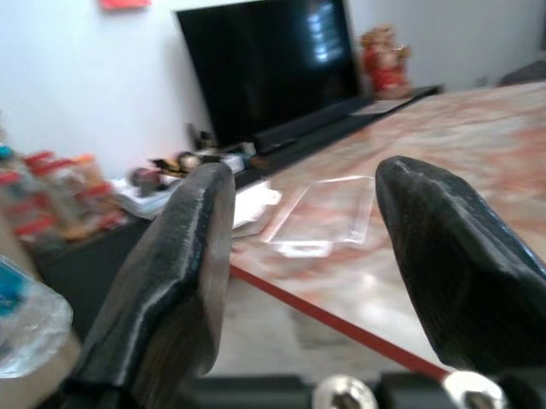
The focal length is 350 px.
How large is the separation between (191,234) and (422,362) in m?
0.219

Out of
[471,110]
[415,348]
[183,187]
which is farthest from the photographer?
[471,110]

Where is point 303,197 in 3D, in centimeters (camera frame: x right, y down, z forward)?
(5.0, -0.1, 52.7)

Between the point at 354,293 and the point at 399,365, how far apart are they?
0.068 m

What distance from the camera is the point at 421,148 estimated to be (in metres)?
0.601

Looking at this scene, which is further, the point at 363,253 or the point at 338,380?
the point at 363,253

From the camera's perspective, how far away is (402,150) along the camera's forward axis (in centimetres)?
62.3

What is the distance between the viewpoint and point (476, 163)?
481 millimetres

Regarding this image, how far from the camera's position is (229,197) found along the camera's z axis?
9.1 cm

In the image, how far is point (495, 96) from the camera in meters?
0.820

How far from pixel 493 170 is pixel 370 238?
0.211 m

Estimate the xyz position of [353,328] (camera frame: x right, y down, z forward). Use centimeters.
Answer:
(6.5, 10.2, 26.8)

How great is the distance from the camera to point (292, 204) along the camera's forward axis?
1.689 ft

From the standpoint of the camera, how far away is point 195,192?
0.072m

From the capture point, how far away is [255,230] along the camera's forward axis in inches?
18.23

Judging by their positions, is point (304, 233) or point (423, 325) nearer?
point (423, 325)

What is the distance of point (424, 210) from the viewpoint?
7.0 centimetres

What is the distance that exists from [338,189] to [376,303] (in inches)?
10.10

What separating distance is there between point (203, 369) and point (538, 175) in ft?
1.559

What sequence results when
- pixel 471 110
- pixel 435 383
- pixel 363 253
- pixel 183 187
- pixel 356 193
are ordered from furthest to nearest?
pixel 471 110 > pixel 356 193 > pixel 363 253 > pixel 183 187 > pixel 435 383

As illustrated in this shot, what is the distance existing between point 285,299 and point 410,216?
10.84 inches

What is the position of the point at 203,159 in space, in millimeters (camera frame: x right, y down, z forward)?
(-273, -156, 1406)

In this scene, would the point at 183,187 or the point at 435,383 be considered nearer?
the point at 435,383
